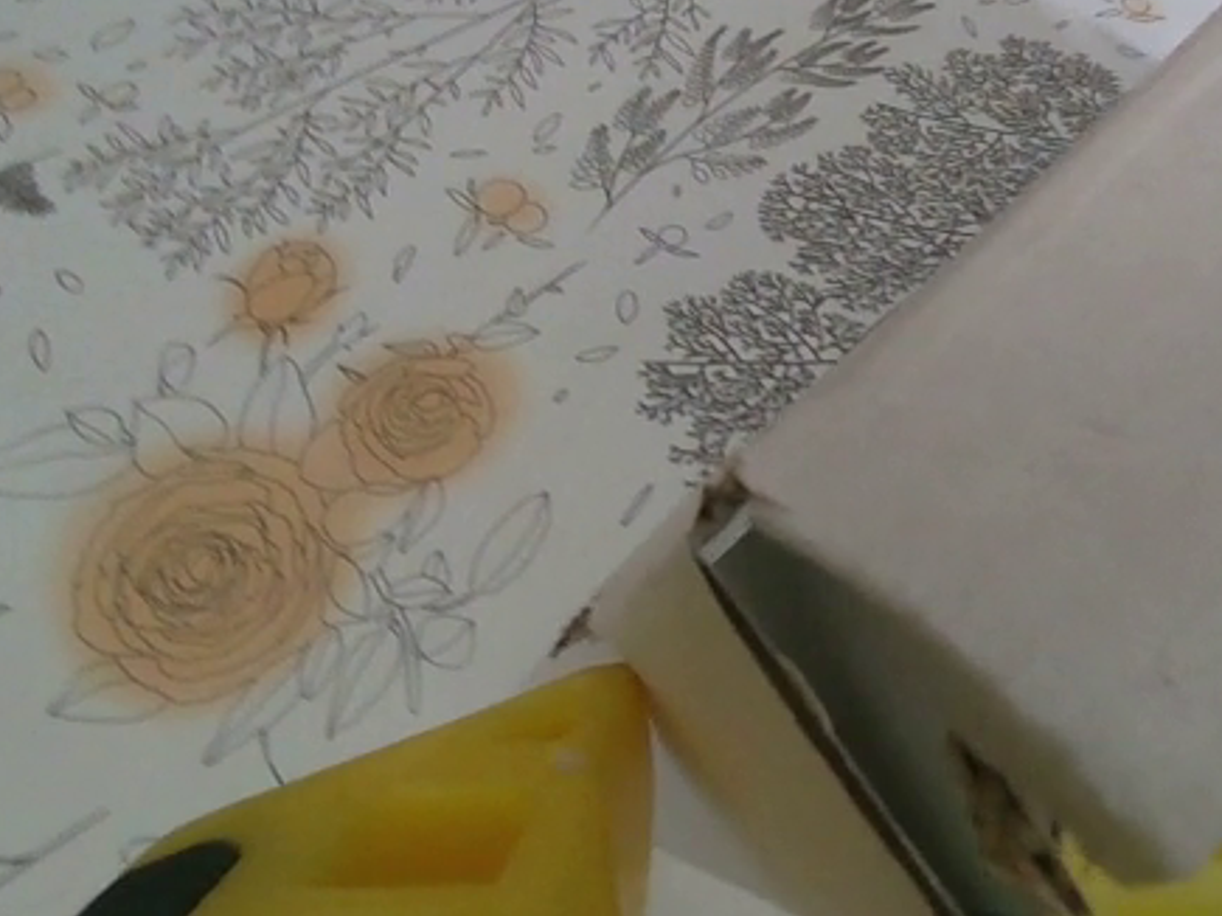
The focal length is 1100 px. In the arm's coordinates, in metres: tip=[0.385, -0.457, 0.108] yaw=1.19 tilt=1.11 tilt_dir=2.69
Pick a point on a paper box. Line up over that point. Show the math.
Paper box: pixel (1054, 566)
Spot straight below the gripper: (789, 717)
Gap right in the picture ≈ 0.005 m
Gap up in the picture ≈ -0.009 m, after correcting for the viewing angle (in raw pixels, the point is above the landing spot)
Picture right, in the arm's axes = (cos(yaw), sin(yaw)) = (cos(1.19), sin(1.19)) = (0.372, 0.928)
Picture up, in the arm's axes = (-sin(yaw), cos(yaw)) = (-0.928, 0.372)
Move = gap right × picture right + gap up × picture up = 0.005 × (0.372, 0.928) + (-0.009) × (-0.928, 0.372) = (0.010, 0.001) m
Target = tip + move = (0.385, -0.457) + (0.010, 0.001) = (0.395, -0.456) m
Distance to move = √(0.010² + 0.001²) = 0.010 m
Lined up before moving (within 0.02 m)? 0.010 < 0.02, so yes
